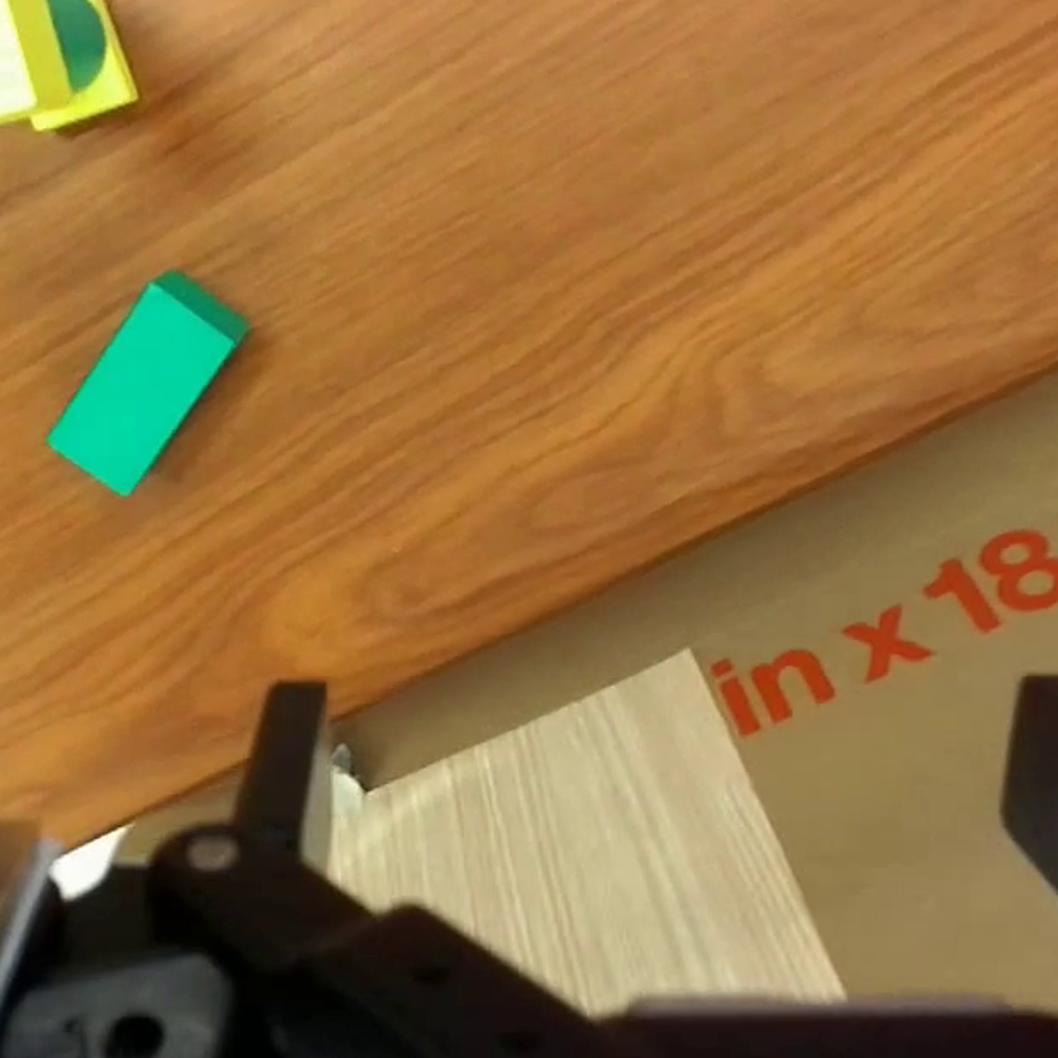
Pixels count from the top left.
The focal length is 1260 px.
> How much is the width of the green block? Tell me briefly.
Width-wise, the green block comes in at 1.1 inches.
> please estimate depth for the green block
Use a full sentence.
The photo places the green block at a depth of 13.8 inches.
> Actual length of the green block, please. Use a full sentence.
Measured end to end, the green block is approximately 2.5 inches.
